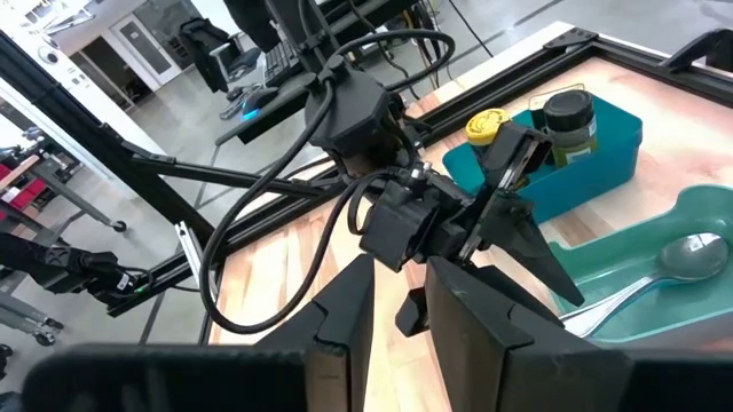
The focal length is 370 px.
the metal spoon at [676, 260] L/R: Right.
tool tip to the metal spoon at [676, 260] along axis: 7 inches.
